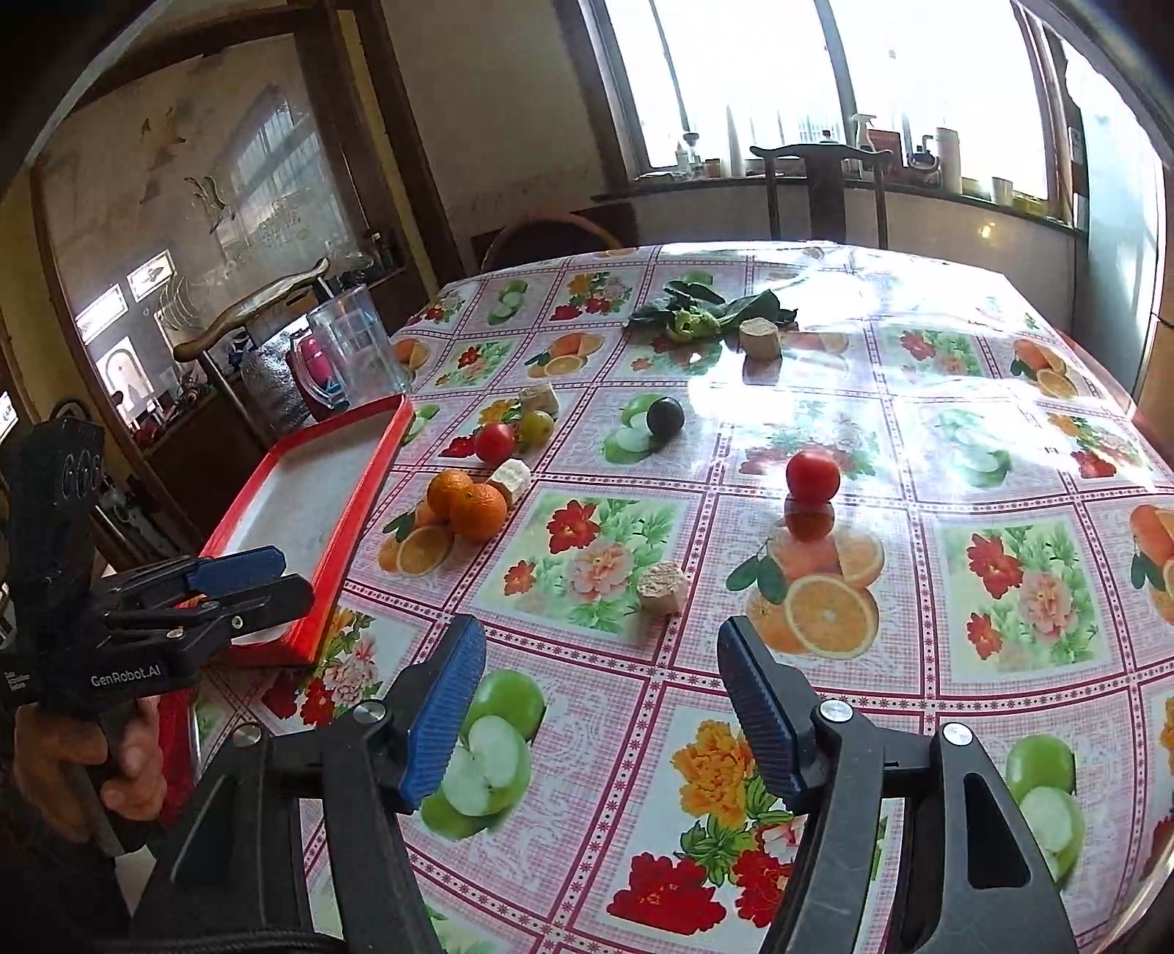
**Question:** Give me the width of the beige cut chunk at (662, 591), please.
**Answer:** About 2.4 cm across.

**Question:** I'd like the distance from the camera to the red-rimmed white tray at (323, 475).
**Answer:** Roughly 40.6 cm.

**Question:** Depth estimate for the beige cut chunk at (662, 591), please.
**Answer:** That's 20.0 cm.

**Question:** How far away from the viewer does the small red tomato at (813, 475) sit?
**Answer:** The small red tomato at (813, 475) sits about 22.5 cm away.

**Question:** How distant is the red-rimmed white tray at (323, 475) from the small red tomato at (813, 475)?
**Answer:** 43.9 cm or so.

